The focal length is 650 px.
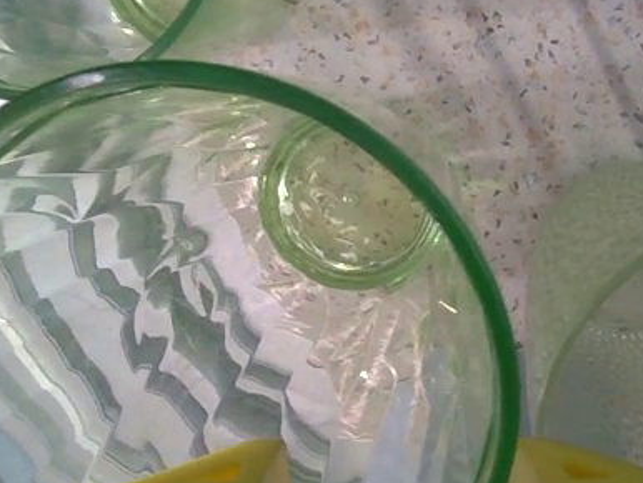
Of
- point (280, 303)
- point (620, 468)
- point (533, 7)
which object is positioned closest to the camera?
point (620, 468)

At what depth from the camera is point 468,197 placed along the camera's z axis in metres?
0.208

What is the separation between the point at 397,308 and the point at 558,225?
5.7 cm

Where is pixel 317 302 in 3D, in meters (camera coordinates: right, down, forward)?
(-0.001, 0.020, 0.215)

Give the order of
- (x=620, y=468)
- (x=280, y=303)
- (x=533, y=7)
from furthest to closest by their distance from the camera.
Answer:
(x=280, y=303) > (x=533, y=7) > (x=620, y=468)

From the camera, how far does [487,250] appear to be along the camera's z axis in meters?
0.211

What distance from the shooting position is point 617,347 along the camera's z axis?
0.206 m

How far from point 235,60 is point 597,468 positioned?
173 millimetres

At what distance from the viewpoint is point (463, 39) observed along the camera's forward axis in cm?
19.6

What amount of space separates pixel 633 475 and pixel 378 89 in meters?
0.153

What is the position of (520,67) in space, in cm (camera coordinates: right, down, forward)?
(6.1, -5.4, 19.4)

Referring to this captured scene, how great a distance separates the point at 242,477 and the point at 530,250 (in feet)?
0.499

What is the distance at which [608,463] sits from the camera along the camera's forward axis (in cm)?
7.7

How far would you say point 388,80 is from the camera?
20.4 cm

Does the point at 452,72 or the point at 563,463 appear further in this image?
the point at 452,72

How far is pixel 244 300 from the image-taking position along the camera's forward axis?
209 millimetres

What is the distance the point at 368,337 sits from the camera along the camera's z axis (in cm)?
20.6

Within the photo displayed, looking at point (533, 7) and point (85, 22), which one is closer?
point (533, 7)

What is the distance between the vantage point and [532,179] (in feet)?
0.662

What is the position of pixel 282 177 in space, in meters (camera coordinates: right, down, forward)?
(-0.012, -0.021, 0.214)

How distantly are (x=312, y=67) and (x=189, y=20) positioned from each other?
8.9 centimetres

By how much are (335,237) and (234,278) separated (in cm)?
3.6

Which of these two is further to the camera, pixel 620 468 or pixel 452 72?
pixel 452 72
